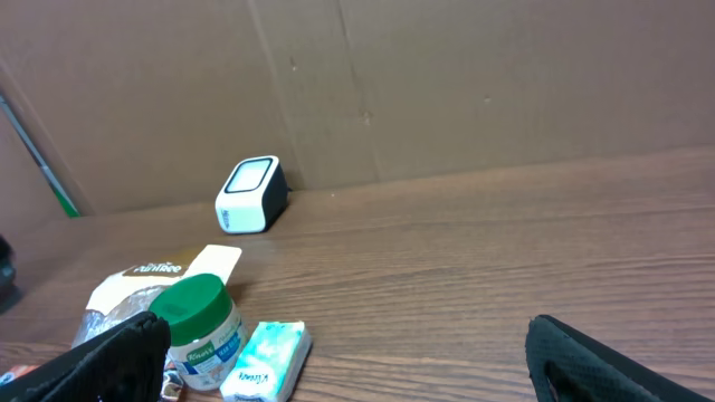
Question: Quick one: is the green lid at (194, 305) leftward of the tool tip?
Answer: Yes.

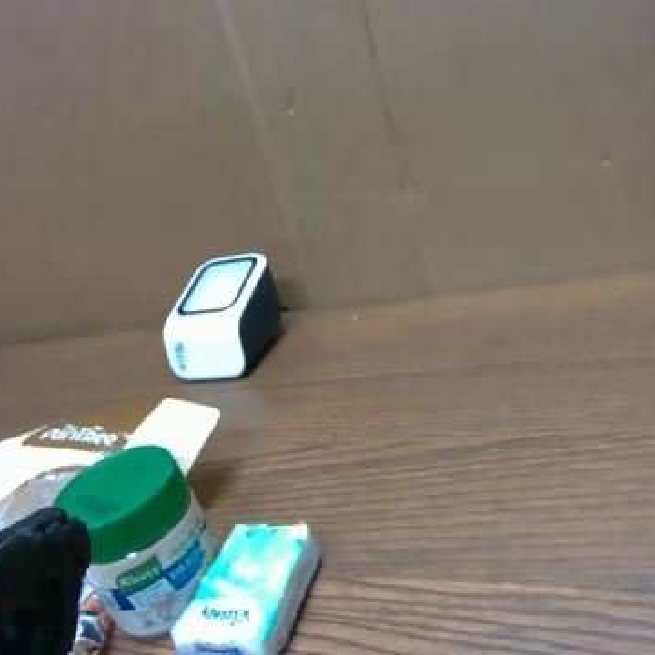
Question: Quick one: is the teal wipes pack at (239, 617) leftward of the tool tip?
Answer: Yes.

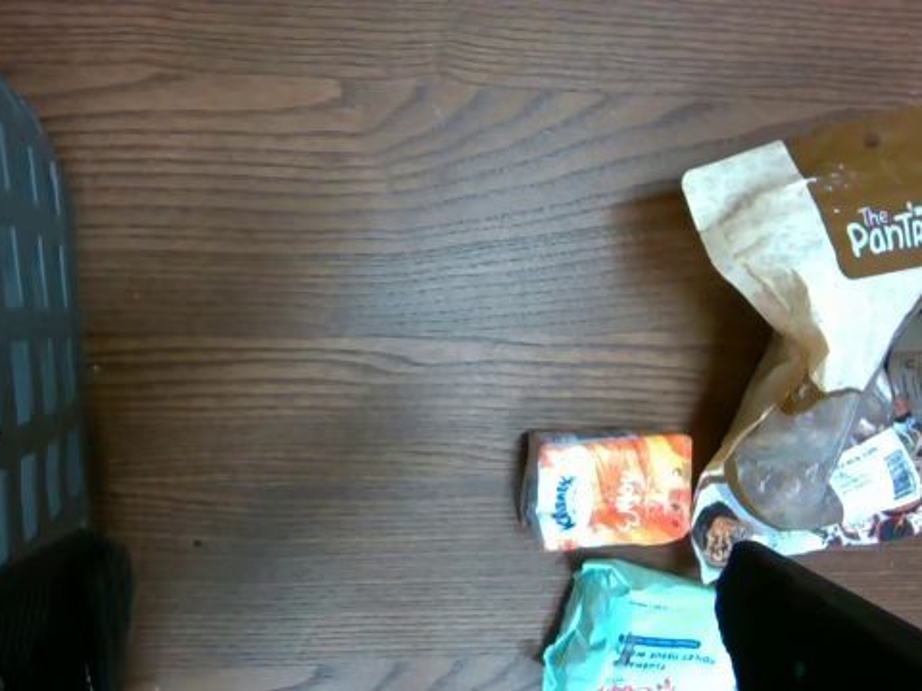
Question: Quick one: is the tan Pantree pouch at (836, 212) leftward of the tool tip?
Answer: No.

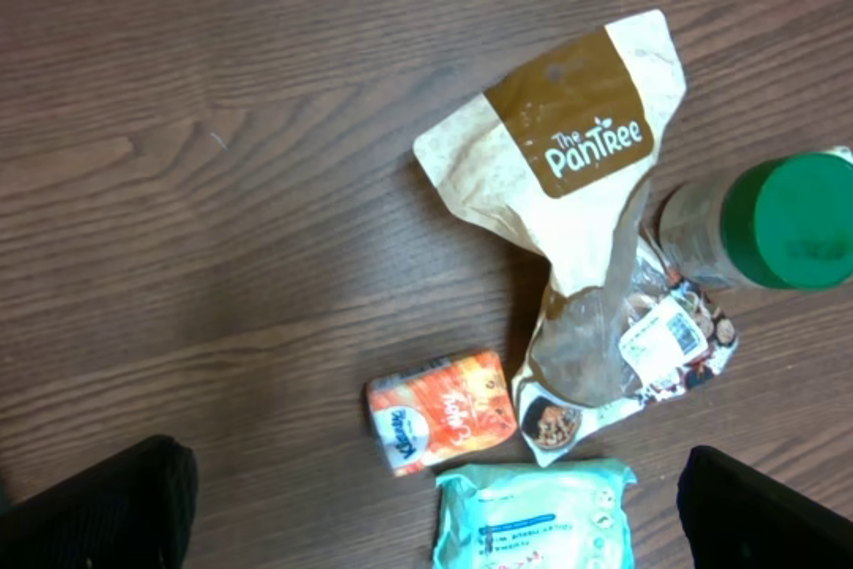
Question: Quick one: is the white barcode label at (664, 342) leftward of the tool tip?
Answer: No.

